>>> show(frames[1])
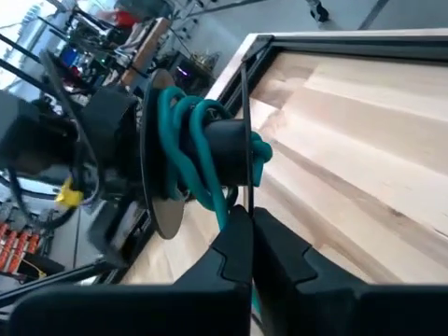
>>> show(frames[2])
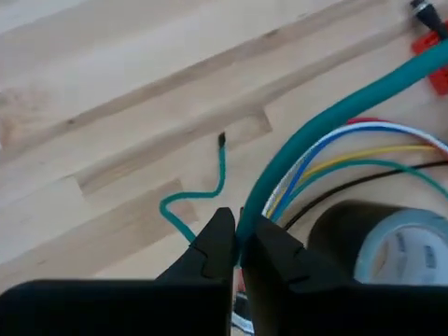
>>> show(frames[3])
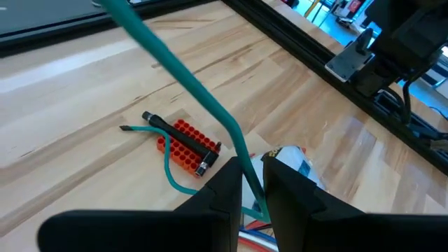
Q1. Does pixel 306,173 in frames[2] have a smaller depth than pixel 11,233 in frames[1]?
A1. yes

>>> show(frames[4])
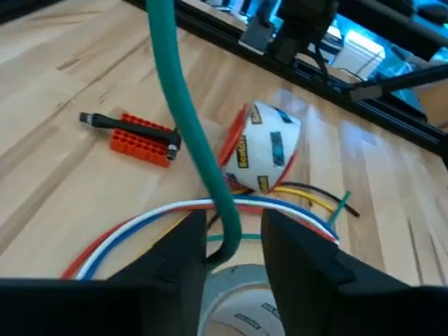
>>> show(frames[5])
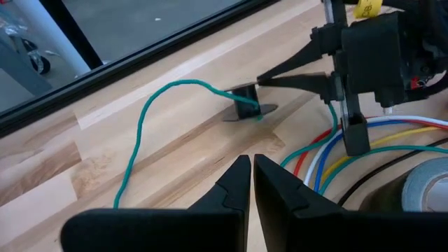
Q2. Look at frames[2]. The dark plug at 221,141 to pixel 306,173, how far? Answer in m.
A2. 0.09 meters

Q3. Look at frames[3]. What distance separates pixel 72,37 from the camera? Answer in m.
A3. 0.32 meters

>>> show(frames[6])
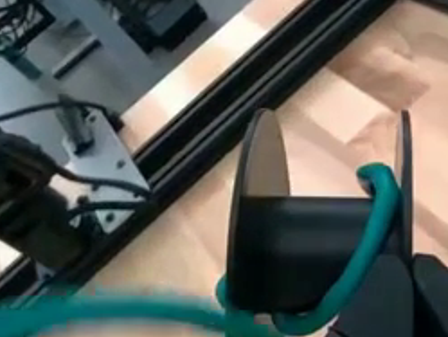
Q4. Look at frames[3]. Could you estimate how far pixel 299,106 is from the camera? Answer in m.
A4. 0.39 meters

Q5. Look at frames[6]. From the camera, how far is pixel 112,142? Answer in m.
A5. 0.59 meters

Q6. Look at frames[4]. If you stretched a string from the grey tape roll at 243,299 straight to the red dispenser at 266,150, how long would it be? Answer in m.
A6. 0.13 meters

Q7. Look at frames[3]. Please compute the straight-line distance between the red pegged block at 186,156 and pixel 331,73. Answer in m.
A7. 0.34 meters

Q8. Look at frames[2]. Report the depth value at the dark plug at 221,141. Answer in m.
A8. 0.28 meters

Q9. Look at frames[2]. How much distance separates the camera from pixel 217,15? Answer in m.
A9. 0.28 meters

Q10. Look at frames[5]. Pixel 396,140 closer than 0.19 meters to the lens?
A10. no

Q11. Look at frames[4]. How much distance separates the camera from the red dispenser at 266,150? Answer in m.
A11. 0.27 meters

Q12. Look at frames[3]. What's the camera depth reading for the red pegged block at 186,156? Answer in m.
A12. 0.26 meters

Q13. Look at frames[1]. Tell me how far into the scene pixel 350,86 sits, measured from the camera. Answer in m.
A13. 0.37 meters

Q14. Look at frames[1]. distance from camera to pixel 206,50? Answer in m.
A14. 3.58 meters

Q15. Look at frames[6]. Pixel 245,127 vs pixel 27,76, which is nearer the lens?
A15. pixel 245,127

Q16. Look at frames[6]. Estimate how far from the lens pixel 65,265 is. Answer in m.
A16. 0.51 meters

